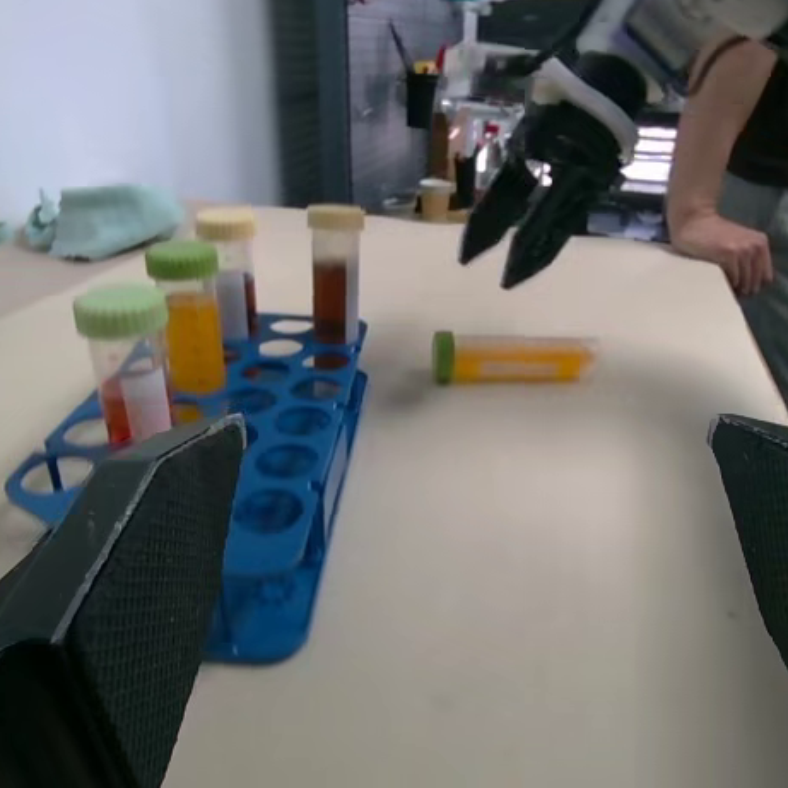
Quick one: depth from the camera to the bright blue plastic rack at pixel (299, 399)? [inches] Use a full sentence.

The bright blue plastic rack at pixel (299, 399) sits 14 in from the camera.

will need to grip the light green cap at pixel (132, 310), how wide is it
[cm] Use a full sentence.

The width across the light green cap at pixel (132, 310) works out to 3 cm.

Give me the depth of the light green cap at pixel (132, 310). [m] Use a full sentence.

Seen from the camera, the light green cap at pixel (132, 310) lies at a depth of 0.26 m.

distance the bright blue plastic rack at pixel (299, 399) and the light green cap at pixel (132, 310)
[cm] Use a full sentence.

The distance of the bright blue plastic rack at pixel (299, 399) from the light green cap at pixel (132, 310) is about 11 cm.

